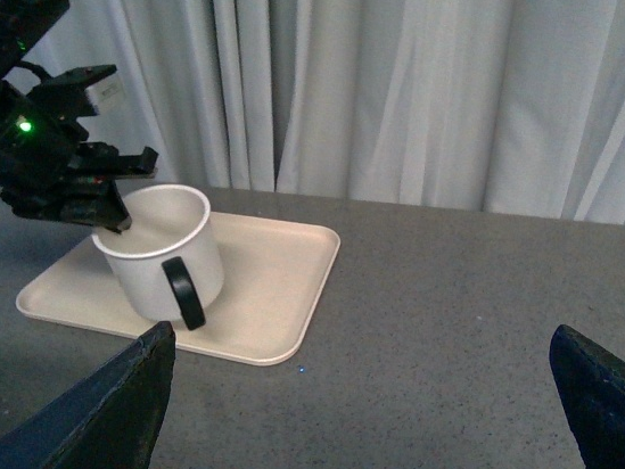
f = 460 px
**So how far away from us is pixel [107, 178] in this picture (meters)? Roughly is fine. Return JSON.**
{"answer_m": 0.35}

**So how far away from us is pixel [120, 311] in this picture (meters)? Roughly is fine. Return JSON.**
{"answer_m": 0.46}

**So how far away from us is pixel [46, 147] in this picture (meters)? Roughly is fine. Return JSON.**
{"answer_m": 0.31}

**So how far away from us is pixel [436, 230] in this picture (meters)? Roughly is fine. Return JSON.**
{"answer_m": 0.58}

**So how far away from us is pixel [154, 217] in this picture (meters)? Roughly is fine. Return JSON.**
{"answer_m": 0.43}

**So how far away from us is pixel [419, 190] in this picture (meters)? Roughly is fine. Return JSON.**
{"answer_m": 0.61}

